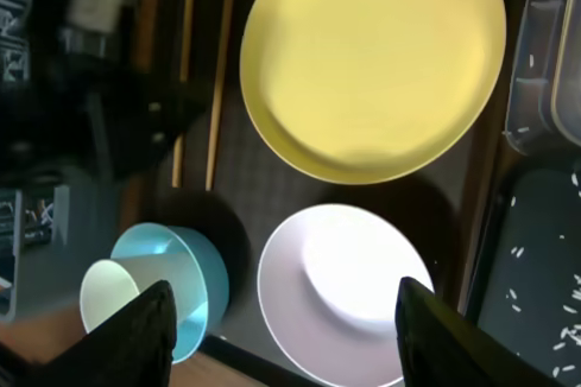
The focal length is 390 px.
How far to the side of the end effector does the yellow plate near (x=374, y=38) lie, in millimetres? No need to be exact.
68 mm to the right
Relative to where the hand is now, is the light blue bowl near (x=147, y=239) left or right?
left
How far should the end effector advance along its axis to be level with the light blue bowl near (x=147, y=239), in millimetres? No need to be exact.
around 214 mm
Seen from my wrist camera, is the yellow plate near (x=374, y=38) above or below my line, and how far, in millimetres? No need to be exact.
44 mm up
